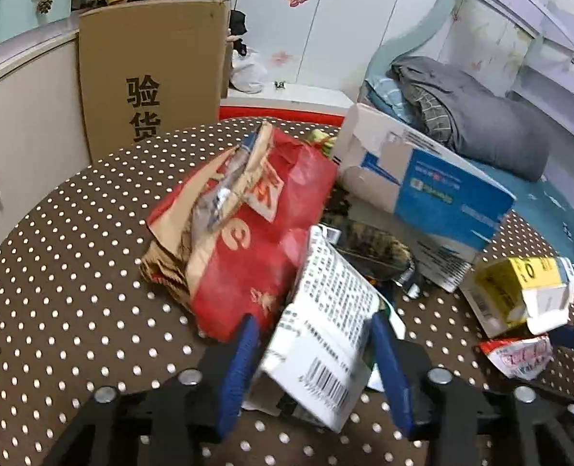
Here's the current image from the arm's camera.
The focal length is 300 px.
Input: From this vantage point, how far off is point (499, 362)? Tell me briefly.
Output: Point (499, 362) sits 13.6 centimetres from the camera.
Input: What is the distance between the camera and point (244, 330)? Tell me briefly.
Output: Point (244, 330) lies at roughly 10.0 centimetres from the camera.
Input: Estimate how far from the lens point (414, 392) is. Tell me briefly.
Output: Point (414, 392) appears at a camera distance of 6.7 centimetres.
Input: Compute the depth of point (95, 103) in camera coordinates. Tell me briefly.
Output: In camera coordinates, point (95, 103) has a depth of 70.7 centimetres.
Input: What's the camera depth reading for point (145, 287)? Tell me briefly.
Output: Point (145, 287) lies at roughly 14.7 centimetres from the camera.
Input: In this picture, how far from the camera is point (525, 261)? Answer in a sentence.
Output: The distance from the camera to point (525, 261) comes out to 13.8 centimetres.
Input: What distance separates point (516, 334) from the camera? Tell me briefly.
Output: The range from the camera to point (516, 334) is 14.3 centimetres.
